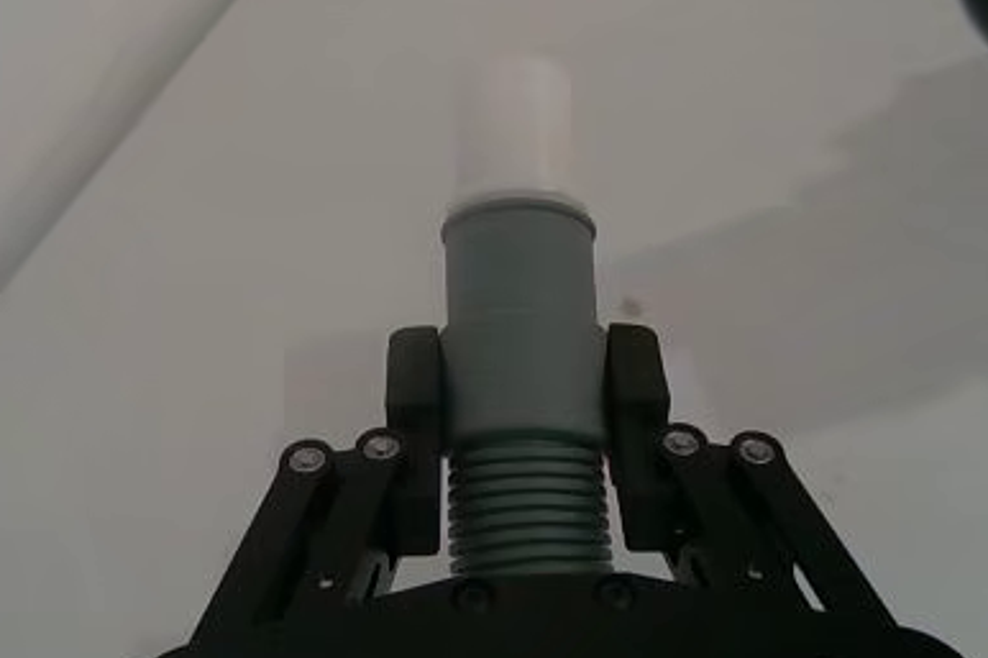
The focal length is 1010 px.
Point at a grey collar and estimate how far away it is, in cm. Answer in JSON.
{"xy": [520, 277], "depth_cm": 15.0}
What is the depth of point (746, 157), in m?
0.282
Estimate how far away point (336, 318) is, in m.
0.260
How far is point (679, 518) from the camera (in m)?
0.137
